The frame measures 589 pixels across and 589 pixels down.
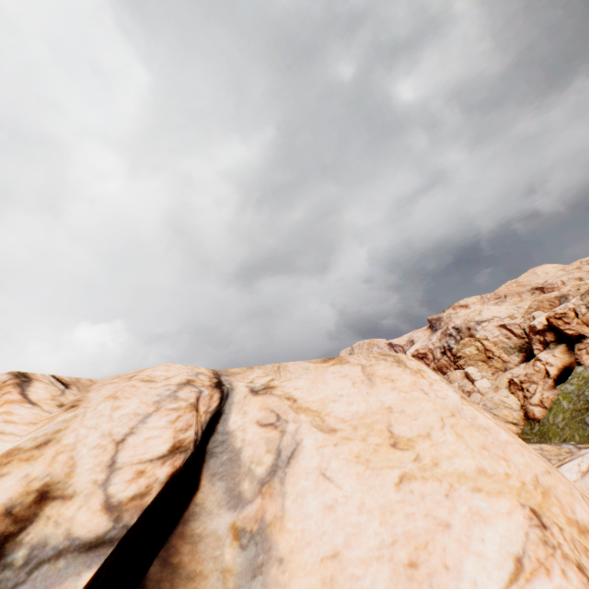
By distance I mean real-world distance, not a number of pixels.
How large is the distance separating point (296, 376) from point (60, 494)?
5390mm

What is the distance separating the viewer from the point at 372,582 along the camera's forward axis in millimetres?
4234

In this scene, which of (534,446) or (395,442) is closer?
(395,442)

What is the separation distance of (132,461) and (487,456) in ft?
22.3

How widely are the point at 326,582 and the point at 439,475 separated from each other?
2.88m

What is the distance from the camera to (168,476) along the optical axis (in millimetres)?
4430

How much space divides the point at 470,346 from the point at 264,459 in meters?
51.4

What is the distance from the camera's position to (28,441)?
3961 millimetres

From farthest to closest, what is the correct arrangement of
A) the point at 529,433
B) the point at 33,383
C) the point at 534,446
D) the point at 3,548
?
the point at 529,433 → the point at 534,446 → the point at 33,383 → the point at 3,548

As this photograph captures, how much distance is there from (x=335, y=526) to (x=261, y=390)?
10.7ft

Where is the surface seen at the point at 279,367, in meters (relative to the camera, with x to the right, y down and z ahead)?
(-0.45, 2.16, 8.70)

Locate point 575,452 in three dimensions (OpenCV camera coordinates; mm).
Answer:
(9629, 5405, 10086)

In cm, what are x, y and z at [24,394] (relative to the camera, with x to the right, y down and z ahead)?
(-463, 171, 504)

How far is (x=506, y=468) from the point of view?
19.6ft

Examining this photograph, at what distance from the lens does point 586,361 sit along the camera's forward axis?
3241 cm

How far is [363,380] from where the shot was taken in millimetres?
8414

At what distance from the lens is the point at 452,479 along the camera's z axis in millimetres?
5672

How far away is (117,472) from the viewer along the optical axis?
4324 millimetres

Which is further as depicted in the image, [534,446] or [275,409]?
[534,446]

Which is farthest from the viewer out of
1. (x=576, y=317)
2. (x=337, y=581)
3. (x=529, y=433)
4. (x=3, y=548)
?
(x=576, y=317)

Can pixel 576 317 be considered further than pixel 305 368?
Yes

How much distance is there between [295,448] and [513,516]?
13.0 ft

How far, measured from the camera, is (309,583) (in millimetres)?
4188
